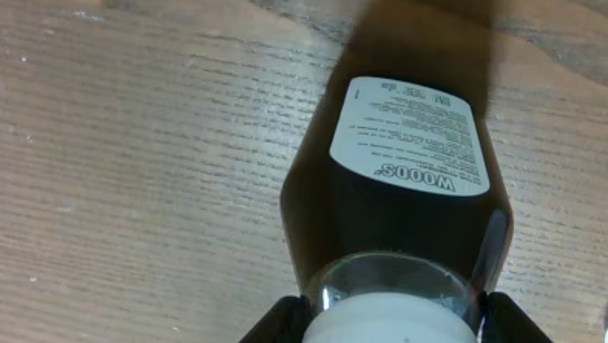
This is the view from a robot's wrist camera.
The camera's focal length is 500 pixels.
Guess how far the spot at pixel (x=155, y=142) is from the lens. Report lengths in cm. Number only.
17.9

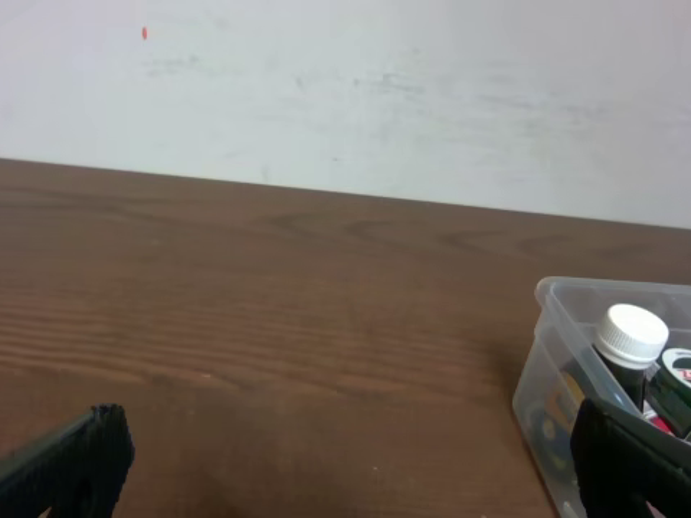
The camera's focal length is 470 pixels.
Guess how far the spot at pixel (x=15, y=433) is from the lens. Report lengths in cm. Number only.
26.4

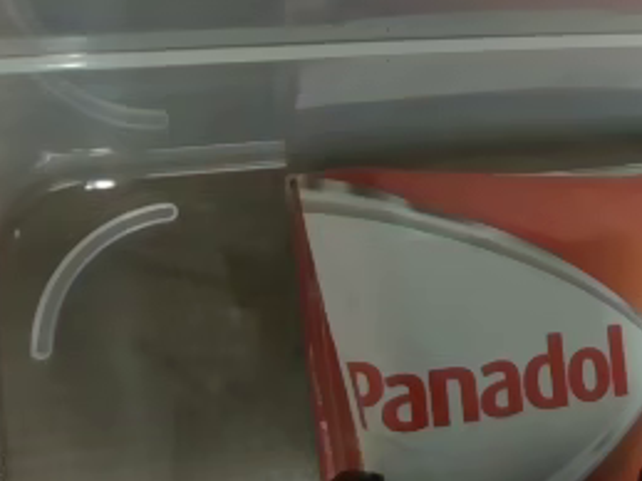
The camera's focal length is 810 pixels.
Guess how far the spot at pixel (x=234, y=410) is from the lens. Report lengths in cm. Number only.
13.7

